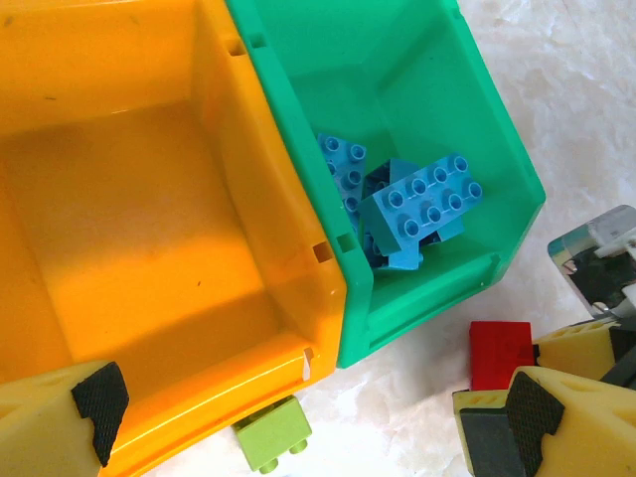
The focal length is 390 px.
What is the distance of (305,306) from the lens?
6.71 inches

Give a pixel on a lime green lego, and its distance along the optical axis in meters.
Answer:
[273, 432], 0.177 meters

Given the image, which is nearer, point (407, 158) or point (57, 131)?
point (57, 131)

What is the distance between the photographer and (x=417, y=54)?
22.5 cm

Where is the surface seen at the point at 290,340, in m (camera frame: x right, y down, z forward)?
(-0.010, 0.047, 0.187)

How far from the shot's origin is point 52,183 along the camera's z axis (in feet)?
0.63

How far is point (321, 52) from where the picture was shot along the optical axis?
0.24 m

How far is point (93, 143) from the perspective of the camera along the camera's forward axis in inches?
7.92

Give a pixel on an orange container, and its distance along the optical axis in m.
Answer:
(283,199), 0.152 m

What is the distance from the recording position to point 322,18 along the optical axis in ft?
0.69

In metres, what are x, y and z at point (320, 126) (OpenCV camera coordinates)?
(0.006, -0.073, 0.249)

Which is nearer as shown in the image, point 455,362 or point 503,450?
point 503,450

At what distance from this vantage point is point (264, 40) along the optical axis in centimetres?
15.9

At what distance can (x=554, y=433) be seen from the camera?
77 millimetres

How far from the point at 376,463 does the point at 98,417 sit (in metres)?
0.18

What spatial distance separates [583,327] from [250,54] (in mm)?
232

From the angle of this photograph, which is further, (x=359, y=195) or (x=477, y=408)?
(x=359, y=195)

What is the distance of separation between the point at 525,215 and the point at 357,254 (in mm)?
107

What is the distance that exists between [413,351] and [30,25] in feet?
0.80
